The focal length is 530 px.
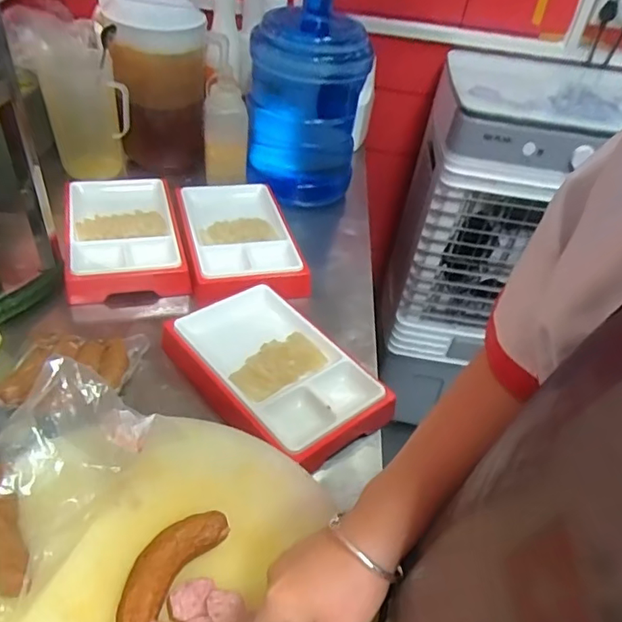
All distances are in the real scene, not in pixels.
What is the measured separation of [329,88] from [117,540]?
785mm

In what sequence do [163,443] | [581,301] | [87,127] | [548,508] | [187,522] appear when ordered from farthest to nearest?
[87,127], [163,443], [187,522], [581,301], [548,508]

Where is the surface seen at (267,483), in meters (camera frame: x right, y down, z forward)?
(-0.047, 0.187, 0.554)

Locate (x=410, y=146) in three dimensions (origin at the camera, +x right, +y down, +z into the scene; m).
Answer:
(0.253, -0.415, 1.405)

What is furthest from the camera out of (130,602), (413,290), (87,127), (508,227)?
(413,290)

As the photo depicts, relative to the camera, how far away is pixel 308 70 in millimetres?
910

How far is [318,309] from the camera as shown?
0.872 m

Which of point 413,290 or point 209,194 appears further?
point 413,290

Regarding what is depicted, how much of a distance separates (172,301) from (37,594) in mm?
473

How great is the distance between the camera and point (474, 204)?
112.1 centimetres

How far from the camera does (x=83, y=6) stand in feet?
3.308

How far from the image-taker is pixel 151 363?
0.724 meters

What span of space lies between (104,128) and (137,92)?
0.112m

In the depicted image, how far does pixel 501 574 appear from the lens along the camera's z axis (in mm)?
238

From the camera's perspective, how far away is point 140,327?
0.802m

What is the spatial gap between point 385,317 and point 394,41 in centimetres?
65.1

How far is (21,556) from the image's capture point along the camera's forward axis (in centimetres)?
41.7

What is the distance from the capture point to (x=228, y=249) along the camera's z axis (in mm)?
878

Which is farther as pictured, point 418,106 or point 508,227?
point 418,106

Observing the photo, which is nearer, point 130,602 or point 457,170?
point 130,602

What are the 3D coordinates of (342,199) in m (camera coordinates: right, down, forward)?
(0.062, -0.219, 1.086)

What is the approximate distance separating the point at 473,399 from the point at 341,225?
0.768m

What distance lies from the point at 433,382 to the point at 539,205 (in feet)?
1.888
